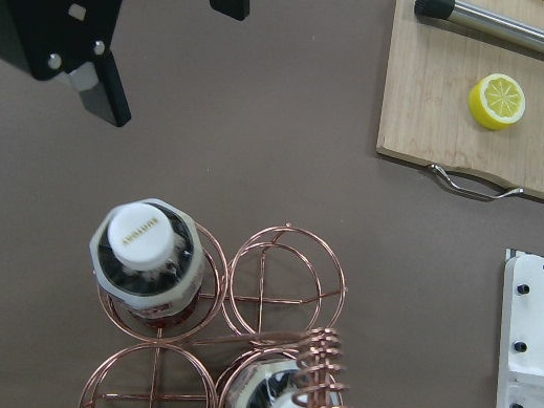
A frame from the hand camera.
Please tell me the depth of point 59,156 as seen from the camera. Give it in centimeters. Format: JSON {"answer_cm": 44.4}
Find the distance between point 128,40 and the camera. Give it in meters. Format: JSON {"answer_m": 0.484}
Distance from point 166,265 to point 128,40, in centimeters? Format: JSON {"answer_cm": 29.4}
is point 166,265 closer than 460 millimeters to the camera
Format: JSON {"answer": true}
